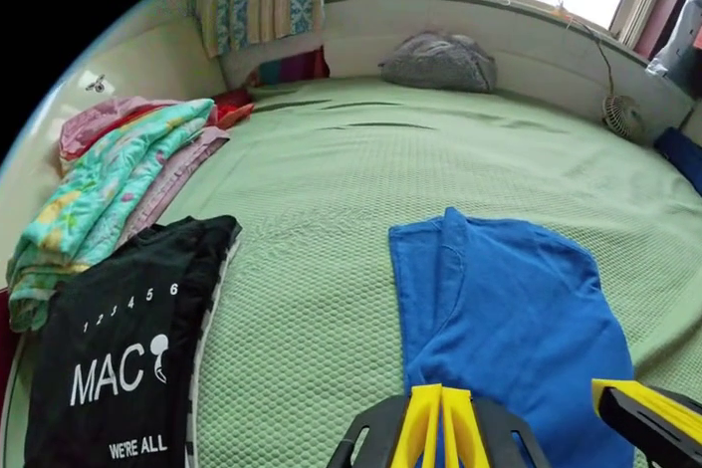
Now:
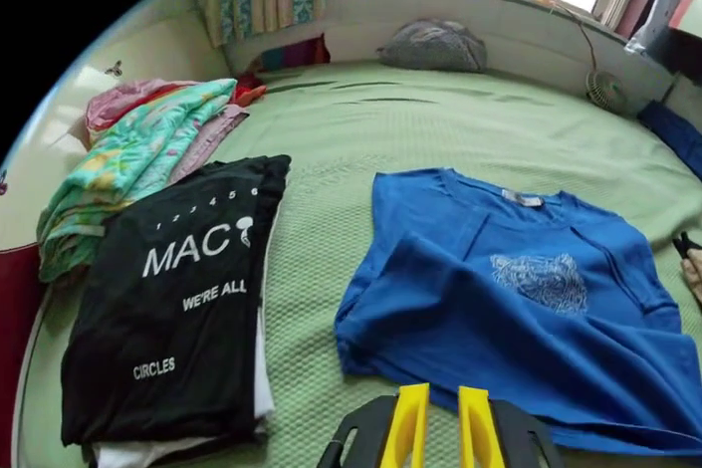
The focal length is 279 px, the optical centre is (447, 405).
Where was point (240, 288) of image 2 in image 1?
[159, 446]
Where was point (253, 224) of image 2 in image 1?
[169, 346]
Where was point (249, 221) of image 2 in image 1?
[164, 342]
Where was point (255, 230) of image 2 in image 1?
[172, 354]
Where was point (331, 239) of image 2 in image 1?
[270, 355]
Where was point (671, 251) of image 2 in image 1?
out of view
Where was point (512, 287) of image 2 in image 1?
hidden
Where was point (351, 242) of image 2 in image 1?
[295, 361]
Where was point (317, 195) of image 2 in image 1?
[263, 275]
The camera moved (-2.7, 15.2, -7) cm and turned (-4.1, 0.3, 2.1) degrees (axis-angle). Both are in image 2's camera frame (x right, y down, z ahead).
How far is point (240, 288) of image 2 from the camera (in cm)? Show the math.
In image 1: (159, 446)
Lens distortion: too large to triangulate
Depth: about 22.8 cm
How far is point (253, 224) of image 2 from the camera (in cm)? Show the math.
In image 1: (169, 346)
Lens distortion: too large to triangulate
Depth: about 23.6 cm
